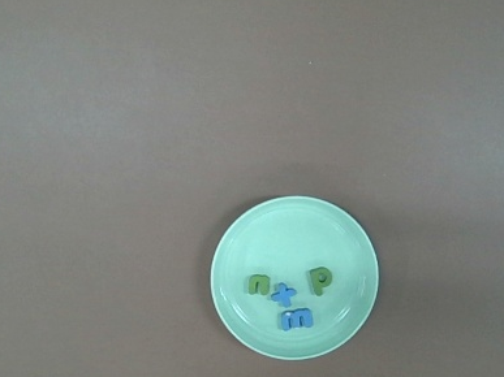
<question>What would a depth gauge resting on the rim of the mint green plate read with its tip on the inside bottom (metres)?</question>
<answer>0.023m</answer>
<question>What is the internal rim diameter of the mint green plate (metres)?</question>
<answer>0.188m</answer>
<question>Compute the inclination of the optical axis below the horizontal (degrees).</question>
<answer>86 degrees</answer>
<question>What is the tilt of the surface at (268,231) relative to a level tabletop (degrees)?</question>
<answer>2 degrees</answer>
